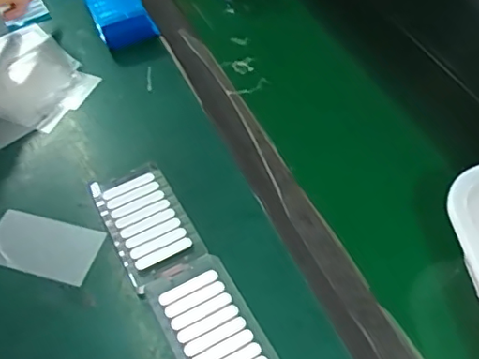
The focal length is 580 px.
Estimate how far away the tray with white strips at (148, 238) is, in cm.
52.5
